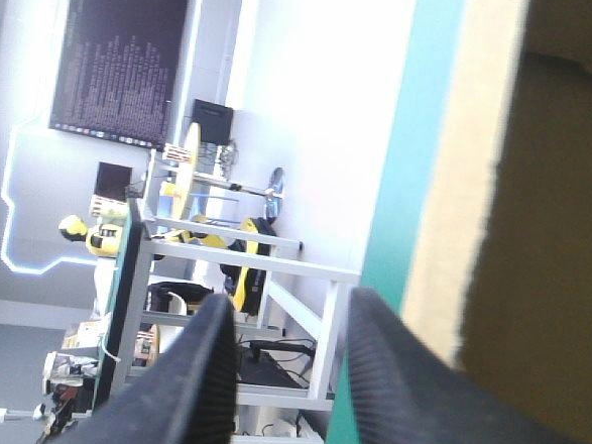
> Can you see whether point (351, 349) or point (48, 206) is farther from the camera?
Options: point (48, 206) | point (351, 349)
point (48, 206)
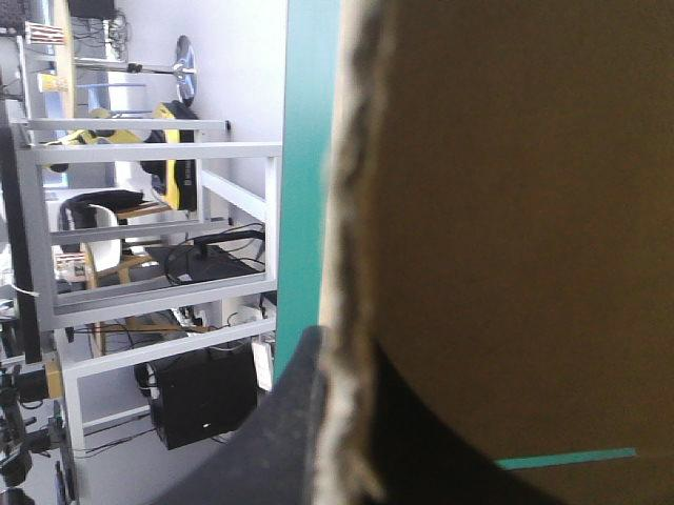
> Can you see whether point (183, 265) or point (35, 170) is farther from the camera?
Options: point (35, 170) | point (183, 265)
point (183, 265)
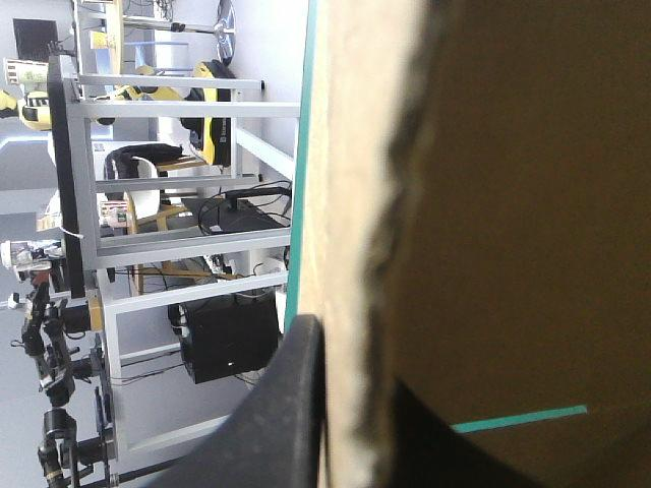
> Can you see whether point (184, 464) or point (276, 190) is farther from the camera?
Options: point (184, 464) | point (276, 190)
point (276, 190)
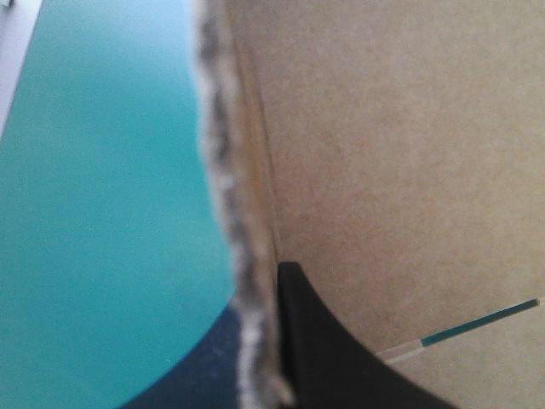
> Can you see whether point (284, 292) or point (542, 59) is farther from the camera?
Options: point (542, 59) | point (284, 292)
point (542, 59)
